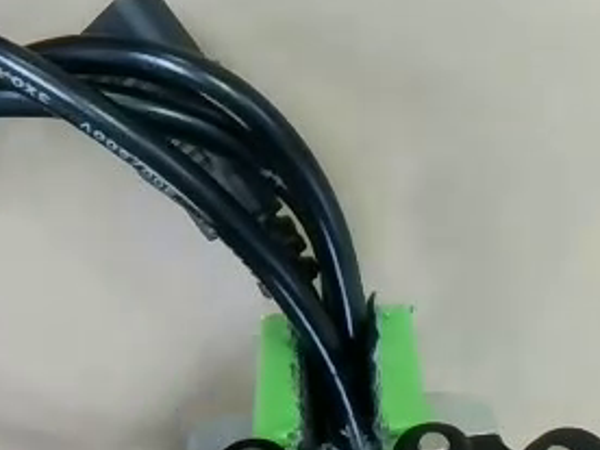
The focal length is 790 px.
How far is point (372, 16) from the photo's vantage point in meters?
0.162

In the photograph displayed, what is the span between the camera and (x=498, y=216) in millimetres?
182

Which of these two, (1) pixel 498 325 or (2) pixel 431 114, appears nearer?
(2) pixel 431 114

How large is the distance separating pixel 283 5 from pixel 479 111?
0.162 ft

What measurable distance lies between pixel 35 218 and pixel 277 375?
0.081 m

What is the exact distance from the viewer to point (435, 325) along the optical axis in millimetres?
194

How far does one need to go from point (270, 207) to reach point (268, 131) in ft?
0.050

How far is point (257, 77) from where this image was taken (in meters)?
0.167

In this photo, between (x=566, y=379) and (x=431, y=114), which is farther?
(x=566, y=379)

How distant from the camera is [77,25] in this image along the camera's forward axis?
161 mm

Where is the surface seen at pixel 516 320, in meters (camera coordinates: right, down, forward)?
(0.054, 0.025, 0.194)

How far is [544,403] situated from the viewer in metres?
0.206

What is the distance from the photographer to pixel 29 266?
0.607ft

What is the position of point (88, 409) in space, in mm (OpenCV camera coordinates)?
(-57, 50, 203)

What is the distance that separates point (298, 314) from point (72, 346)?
0.278ft

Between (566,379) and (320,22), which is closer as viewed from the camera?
(320,22)

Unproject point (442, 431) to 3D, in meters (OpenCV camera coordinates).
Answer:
(0.020, 0.030, 0.111)

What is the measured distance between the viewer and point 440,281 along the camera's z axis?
0.619 feet

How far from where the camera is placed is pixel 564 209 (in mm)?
181

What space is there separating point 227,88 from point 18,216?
2.98 inches
